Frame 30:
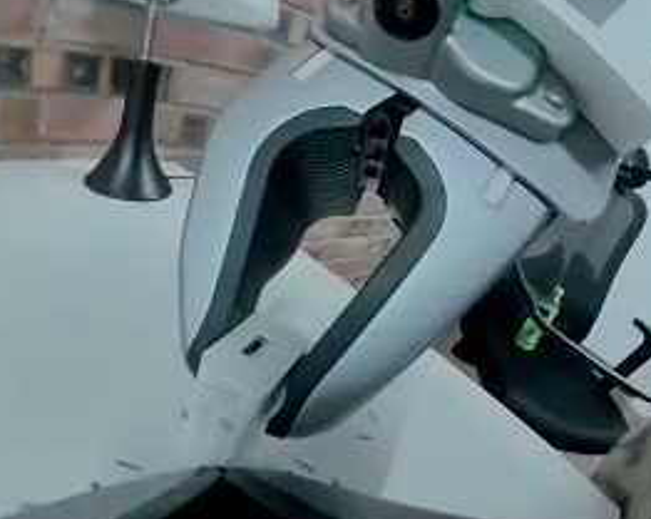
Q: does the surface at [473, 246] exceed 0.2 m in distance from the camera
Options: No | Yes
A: No
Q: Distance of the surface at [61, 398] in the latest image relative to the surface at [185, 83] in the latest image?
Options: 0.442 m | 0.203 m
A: 0.442 m
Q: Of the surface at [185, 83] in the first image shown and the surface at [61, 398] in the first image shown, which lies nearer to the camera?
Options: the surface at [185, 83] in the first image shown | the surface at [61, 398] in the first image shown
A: the surface at [61, 398] in the first image shown
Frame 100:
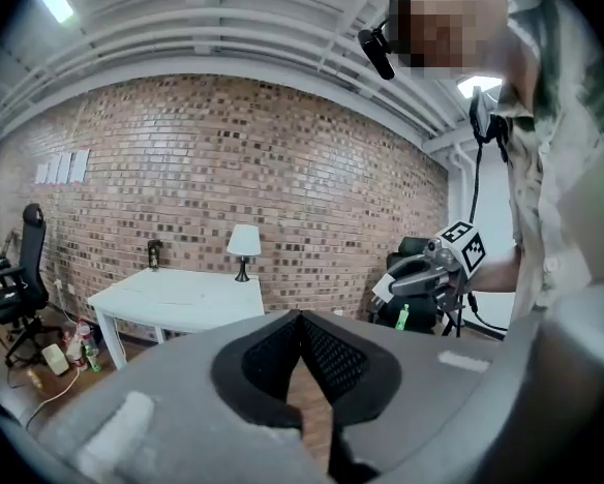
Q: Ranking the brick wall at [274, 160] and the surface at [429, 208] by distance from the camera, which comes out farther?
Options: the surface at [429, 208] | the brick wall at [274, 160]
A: the surface at [429, 208]
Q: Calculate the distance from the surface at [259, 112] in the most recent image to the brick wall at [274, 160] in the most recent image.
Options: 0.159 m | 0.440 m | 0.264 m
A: 0.440 m
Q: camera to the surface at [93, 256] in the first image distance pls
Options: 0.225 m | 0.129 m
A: 0.225 m
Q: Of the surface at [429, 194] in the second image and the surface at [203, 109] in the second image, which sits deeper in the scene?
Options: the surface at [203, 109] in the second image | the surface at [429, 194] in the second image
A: the surface at [429, 194] in the second image
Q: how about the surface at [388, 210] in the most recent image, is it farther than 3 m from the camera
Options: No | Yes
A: No
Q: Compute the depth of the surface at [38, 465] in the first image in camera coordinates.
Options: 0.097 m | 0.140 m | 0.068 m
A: 0.097 m
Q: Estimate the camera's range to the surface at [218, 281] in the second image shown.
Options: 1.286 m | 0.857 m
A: 0.857 m
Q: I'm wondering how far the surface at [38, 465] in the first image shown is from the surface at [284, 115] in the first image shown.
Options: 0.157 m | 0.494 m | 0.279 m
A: 0.157 m
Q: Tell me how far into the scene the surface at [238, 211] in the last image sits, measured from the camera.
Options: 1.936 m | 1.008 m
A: 1.008 m
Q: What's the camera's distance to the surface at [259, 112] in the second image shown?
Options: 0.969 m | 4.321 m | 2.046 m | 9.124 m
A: 0.969 m
